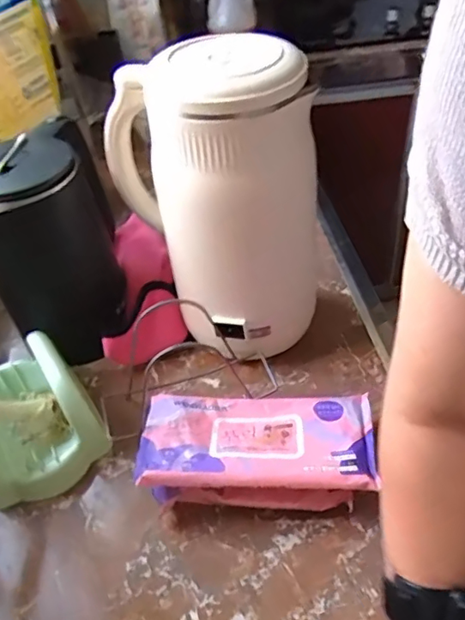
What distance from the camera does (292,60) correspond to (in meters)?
0.454

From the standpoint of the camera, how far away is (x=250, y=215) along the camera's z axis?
0.492 metres

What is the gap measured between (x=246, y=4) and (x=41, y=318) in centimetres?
80.6

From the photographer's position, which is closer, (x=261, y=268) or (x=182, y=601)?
(x=182, y=601)

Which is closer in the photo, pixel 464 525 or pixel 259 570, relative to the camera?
pixel 464 525

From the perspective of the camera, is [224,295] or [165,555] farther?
[224,295]

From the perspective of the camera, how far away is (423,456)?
0.986 feet

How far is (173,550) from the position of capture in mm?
461

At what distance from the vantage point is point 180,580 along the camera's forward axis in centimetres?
44.2

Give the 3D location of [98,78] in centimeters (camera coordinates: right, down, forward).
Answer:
(-25.3, -43.4, 112.4)

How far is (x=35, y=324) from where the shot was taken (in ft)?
2.237

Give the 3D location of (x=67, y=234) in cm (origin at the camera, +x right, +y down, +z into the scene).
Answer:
(-18.0, -7.9, 62.6)

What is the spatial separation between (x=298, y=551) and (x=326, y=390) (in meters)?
0.184

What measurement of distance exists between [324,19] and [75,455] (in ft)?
4.291

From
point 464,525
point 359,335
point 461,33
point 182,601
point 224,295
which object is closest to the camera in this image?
point 461,33

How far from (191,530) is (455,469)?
0.865 feet

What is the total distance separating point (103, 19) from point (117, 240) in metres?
0.810

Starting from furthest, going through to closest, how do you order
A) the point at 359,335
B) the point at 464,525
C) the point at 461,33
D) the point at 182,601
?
the point at 359,335 → the point at 182,601 → the point at 464,525 → the point at 461,33

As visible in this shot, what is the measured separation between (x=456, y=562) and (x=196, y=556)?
244mm

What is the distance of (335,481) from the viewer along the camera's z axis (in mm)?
439

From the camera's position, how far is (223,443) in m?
0.476

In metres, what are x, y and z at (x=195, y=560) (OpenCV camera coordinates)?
(-0.033, 0.220, 0.453)

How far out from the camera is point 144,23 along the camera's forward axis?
1.193m
